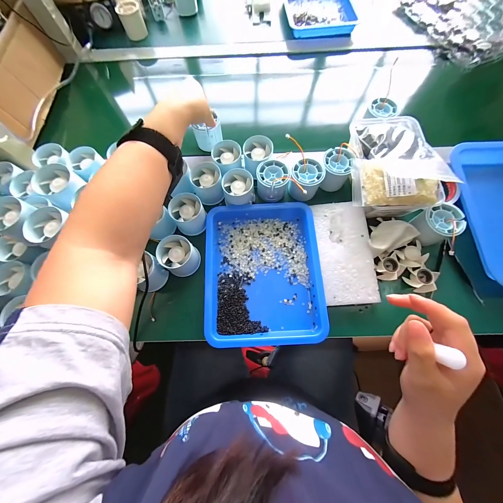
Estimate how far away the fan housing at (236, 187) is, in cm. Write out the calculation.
Opposite edges: (238, 168), (238, 205)
Physical size ≈ 6.3 cm
Size in pixels = 205 - 168 = 37 px
Focal length ≈ 220 px
Distance from the camera = focal length * physical size / size in pixels = 220 * 6.3 / 37 = 37.5 cm
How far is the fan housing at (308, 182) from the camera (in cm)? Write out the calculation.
Opposite edges: (315, 160), (293, 199)
Physical size ≈ 7.8 cm
Size in pixels = sqrt((315 - 293)^2 + (199 - 160)^2) = 45 px
Distance from the camera = focal length * physical size / size in pixels = 220 * 7.8 / 45 = 38.1 cm
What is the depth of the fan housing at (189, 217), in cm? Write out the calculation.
Opposite edges: (187, 193), (187, 235)
Physical size ≈ 7.1 cm
Size in pixels = 235 - 193 = 42 px
Distance from the camera = focal length * physical size / size in pixels = 220 * 7.1 / 42 = 37.2 cm
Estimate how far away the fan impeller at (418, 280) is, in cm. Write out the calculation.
Opposite edges: (401, 278), (438, 278)
Physical size ≈ 5.7 cm
Size in pixels = 438 - 401 = 37 px
Distance from the camera = focal length * physical size / size in pixels = 220 * 5.7 / 37 = 33.9 cm
